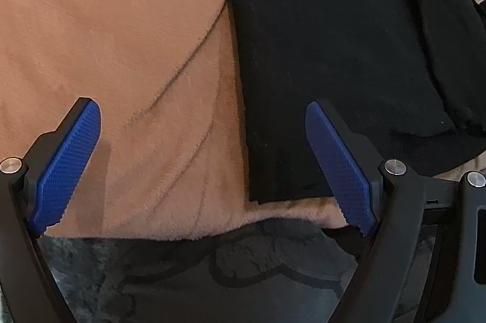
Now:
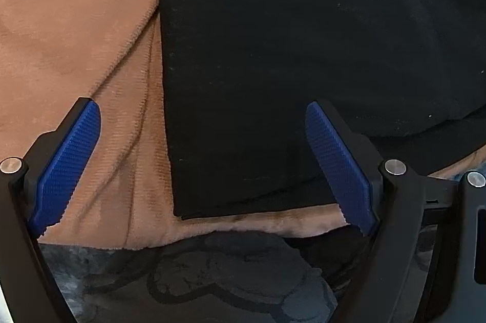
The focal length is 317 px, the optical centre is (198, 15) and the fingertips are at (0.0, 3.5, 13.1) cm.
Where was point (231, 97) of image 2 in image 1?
[297, 90]
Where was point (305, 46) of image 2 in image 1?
[347, 52]
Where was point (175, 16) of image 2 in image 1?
[248, 11]
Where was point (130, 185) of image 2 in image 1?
[204, 172]
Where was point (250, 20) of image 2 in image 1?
[306, 23]
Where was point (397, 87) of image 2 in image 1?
[413, 97]
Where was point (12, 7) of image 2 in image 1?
out of view
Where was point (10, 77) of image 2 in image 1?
[78, 57]
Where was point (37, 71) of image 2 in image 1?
[110, 52]
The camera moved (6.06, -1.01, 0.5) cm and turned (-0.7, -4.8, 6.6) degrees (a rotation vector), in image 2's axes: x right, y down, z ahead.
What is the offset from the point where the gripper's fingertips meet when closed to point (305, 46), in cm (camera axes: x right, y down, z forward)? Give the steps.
Match in image 1: (347, 52)
Lens distortion: too large to triangulate
Depth by eye ≈ 19.7 cm
Right of the camera ≈ 6.9 cm
Down from the camera ≈ 2.0 cm
From the fingertips = (right, down, depth) - fingertips = (6.9, 2.0, 19.7) - (0.0, 3.5, 13.1) = (6.9, -1.5, 6.6) cm
Between the fingers? no
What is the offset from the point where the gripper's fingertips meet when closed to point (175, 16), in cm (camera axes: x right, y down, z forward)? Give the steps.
Match in image 1: (248, 11)
Lens distortion: small
Without the rotation = (248, 11) rotated by (0.7, 4.8, -6.6) degrees = (275, 0)
Parallax in x = 275 - 175 = 100 px
Pixels from centre = 275 - 198 = 77 px
Depth = (focal length × move right - pixels from centre × move ahead) / parallax = (317 × 6.06 - 77 × 0.5) / 100 = (1921.02 - 38.5) / 100 = 1882.52 / 100 = 18.8 cm
Right of the camera = (x - centre x) × depth / focal length = (175 - 198) × 18.8 / 317 = -1.4 cm
Down from the camera = (y - centre y) × depth / focal length = (16 - 15) × 18.8 / 317 = 0.1 cm
From the fingertips = (right, down, depth) - fingertips = (-1.4, 0.1, 18.8) - (0.0, 3.5, 13.1) = (-1.4, -3.4, 5.7) cm
Between the fingers? no
